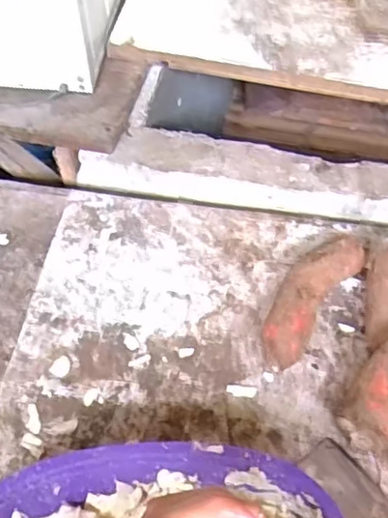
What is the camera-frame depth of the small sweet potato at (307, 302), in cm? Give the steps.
Edge pixels: (352, 235), (266, 357)
True size across the line of sight ~ 15.9 cm
Size in pixels = sqrt((352 - 266)**2 + (357 - 235)**2) = 149 px
Focal length ~ 610 px
Distance = focal length * true size / size in pixels = 610 * 15.9 / 149 = 65.1 cm
